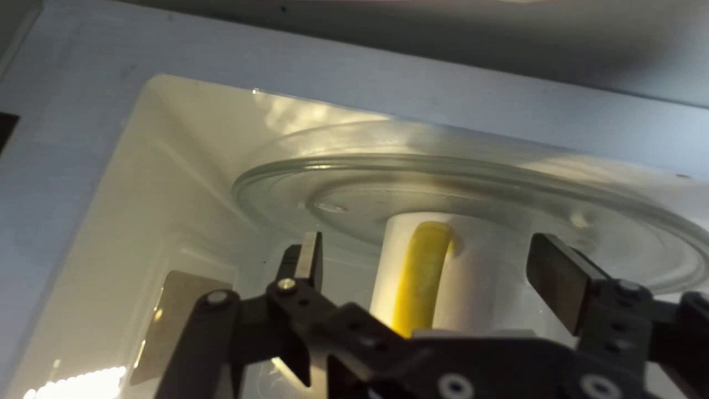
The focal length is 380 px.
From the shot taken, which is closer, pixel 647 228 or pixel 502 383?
pixel 502 383

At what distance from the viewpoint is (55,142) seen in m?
0.132

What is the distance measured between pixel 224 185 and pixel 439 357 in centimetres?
17.7

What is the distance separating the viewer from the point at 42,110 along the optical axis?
135 mm

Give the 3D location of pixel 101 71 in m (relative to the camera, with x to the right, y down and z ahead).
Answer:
(-0.092, -0.047, 0.140)

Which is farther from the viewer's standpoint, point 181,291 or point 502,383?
point 181,291

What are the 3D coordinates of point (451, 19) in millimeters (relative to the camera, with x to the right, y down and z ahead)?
(38, -67, 141)

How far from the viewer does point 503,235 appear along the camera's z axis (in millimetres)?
196

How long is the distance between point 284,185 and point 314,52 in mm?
84

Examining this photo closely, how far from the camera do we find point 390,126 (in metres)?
0.141

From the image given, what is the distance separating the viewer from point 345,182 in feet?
0.637

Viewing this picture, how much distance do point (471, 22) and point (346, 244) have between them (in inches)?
9.19

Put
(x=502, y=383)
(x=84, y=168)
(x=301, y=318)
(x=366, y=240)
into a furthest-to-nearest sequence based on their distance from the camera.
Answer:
(x=366, y=240), (x=84, y=168), (x=301, y=318), (x=502, y=383)

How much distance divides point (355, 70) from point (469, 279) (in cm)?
11.3

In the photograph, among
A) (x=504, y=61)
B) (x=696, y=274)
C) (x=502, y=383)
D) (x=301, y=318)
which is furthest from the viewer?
(x=696, y=274)

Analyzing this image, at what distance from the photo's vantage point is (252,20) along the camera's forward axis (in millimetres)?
164

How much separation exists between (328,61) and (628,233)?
15.5 centimetres

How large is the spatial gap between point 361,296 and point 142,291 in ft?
0.811

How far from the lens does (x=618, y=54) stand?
14.1 cm

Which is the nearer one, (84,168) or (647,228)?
(84,168)

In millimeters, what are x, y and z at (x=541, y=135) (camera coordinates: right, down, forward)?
(68, -23, 134)

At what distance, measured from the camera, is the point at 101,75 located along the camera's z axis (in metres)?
0.140

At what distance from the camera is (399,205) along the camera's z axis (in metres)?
0.209
